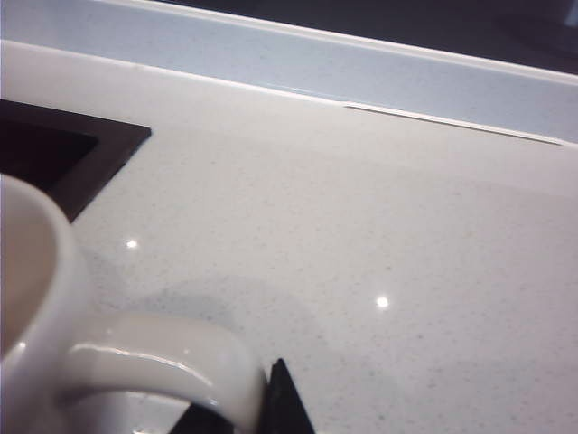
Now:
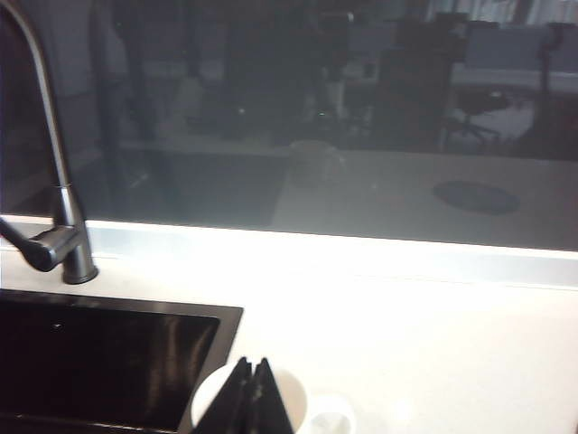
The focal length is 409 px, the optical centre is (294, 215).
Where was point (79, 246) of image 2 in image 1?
out of view
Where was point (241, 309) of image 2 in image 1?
[148, 131]
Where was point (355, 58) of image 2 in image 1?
out of view
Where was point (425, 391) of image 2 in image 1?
[473, 309]
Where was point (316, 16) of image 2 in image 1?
out of view
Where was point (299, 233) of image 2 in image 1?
[273, 23]
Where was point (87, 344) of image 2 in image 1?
out of view
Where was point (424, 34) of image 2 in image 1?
out of view
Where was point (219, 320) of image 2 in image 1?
[96, 141]
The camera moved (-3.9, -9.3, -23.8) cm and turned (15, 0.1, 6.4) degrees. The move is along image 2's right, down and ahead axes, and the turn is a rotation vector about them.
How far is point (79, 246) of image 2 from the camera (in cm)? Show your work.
Match in image 1: out of view, so can't triangulate
Depth by eye ≈ 58.5 cm
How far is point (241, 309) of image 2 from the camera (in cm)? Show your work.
Match in image 1: (148, 131)
Lens distortion: small
Corrected for the turn = (148, 131) rotated by (-15, -0.1, -6.4) degrees = (147, 256)
Disparity in x = 147 - 241 = -94 px
Pixels from centre = 147 - 294 = -147 px
Depth = (focal length * move right - pixels from centre * move ahead) / disparity = (409 * (-3.9) - (-147) * (-23.8)) / (-94) = (-1595.1 - 3498.6) / (-94) = -5093.7 / (-94) = 54.2 cm
